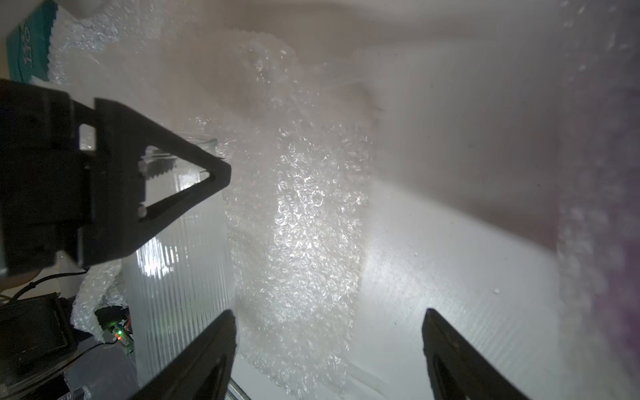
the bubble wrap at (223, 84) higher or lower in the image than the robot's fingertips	higher
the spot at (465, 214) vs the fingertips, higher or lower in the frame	higher
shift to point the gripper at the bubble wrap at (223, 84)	left by 9 cm; up by 8 cm
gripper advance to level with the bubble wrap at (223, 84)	17 cm
